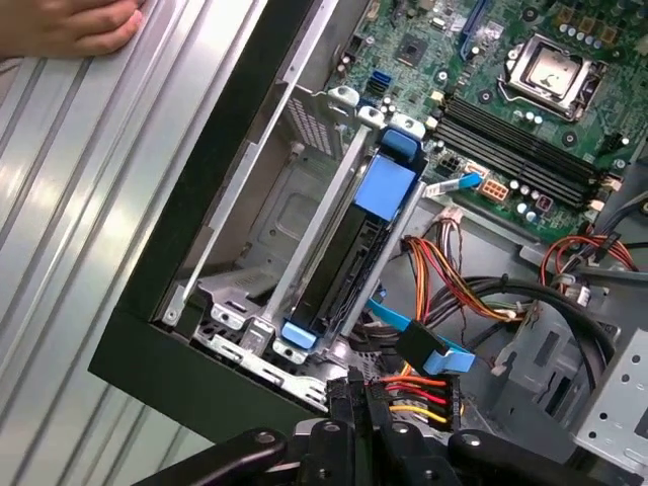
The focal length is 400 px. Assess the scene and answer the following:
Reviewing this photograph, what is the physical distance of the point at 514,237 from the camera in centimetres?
33.8

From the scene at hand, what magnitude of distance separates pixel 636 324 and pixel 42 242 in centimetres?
47.5

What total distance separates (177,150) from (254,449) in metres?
0.321

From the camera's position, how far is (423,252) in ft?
0.962

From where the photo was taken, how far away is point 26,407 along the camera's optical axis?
1.247ft

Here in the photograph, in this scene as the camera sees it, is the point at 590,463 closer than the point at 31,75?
Yes

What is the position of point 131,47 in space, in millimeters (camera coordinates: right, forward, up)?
(-178, 367, 186)

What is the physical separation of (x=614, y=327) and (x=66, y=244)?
44.5cm

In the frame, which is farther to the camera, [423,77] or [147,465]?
[147,465]

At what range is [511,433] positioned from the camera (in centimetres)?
29.5

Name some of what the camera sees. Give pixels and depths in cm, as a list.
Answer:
- disk [349,258]: 20.1 cm

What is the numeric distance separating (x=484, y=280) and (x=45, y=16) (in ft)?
1.348

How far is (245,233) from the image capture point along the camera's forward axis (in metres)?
0.333

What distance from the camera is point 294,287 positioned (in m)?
0.207

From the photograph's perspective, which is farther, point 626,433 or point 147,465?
point 147,465

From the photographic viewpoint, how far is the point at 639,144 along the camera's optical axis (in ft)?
1.084

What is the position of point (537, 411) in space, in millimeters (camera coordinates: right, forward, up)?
(151, 280, -115)

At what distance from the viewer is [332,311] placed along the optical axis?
0.662ft
